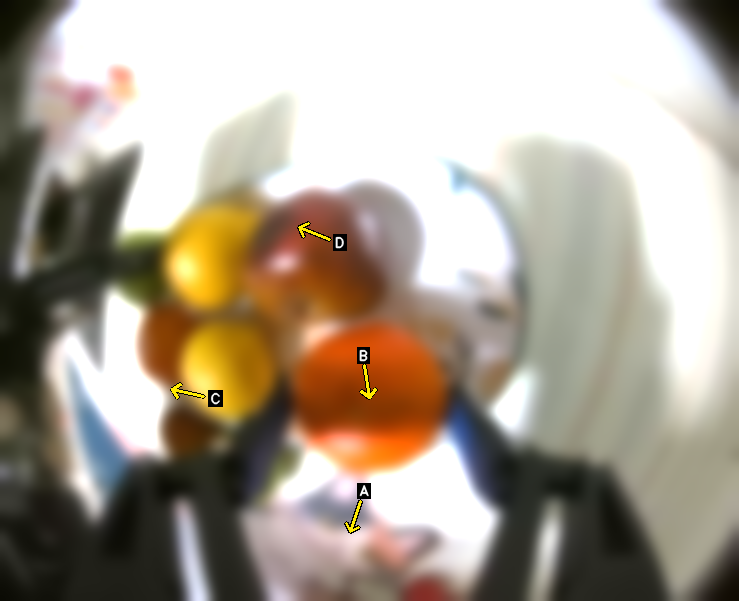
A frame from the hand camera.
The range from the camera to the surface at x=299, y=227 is 4 inches.
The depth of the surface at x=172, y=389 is 7 inches.
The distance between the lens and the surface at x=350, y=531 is 7 inches.
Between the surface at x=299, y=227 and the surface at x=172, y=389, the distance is 7 inches.
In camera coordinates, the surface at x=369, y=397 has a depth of 4 inches.
